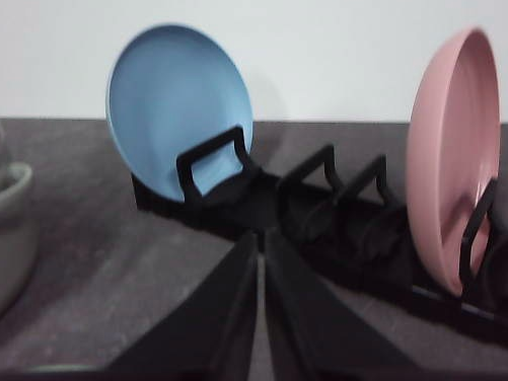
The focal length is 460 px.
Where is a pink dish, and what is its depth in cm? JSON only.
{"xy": [454, 132], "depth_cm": 38.2}
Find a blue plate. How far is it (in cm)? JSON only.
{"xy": [176, 92], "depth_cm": 52.9}
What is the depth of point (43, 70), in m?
0.825
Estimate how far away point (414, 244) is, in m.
0.312
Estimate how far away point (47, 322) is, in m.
0.368
